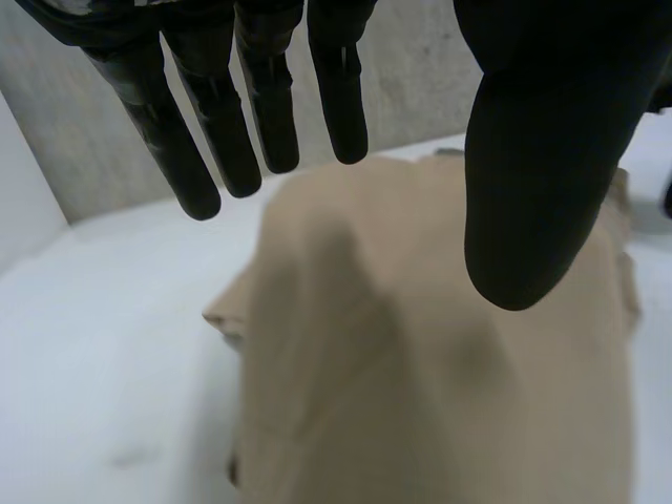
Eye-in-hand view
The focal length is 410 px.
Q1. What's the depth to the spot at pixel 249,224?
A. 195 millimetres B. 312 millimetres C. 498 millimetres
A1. C. 498 millimetres

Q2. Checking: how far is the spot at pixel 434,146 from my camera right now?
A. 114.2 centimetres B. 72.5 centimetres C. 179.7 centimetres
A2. B. 72.5 centimetres

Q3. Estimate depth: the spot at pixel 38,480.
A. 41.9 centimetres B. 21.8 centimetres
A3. B. 21.8 centimetres

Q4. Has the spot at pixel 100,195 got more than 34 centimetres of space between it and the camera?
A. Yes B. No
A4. A. Yes

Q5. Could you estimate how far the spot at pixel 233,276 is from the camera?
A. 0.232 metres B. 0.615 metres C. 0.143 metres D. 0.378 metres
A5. D. 0.378 metres

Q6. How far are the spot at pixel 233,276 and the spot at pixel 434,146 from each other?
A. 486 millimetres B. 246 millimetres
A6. A. 486 millimetres

